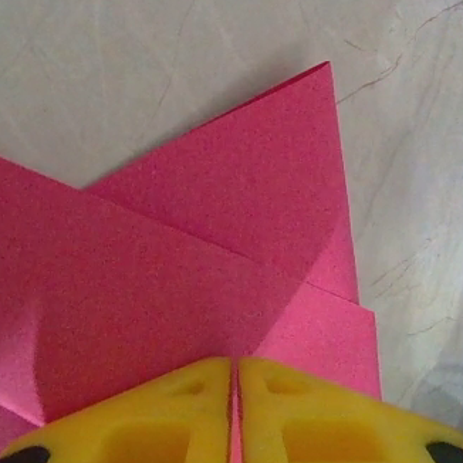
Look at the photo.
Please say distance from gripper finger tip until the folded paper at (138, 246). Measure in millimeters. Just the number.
35
